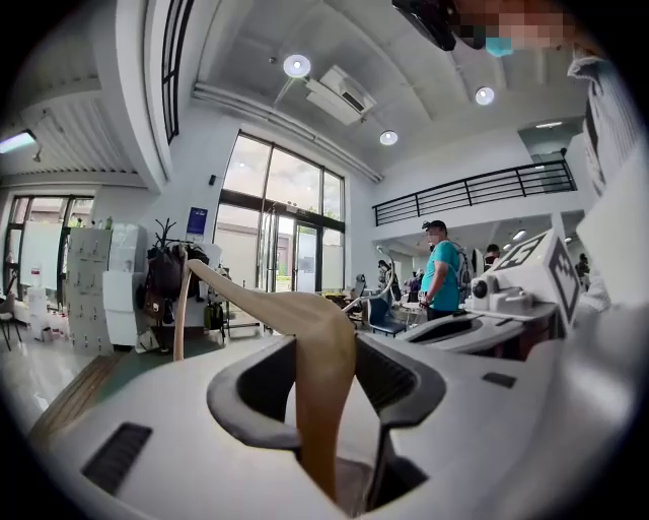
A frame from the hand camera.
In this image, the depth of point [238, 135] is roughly 284.3 cm.
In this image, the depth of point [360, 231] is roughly 480.9 cm.
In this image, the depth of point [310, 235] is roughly 400.5 cm.
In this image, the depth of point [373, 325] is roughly 188.9 cm.
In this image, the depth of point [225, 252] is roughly 269.1 cm.
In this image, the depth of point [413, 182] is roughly 423.6 cm.
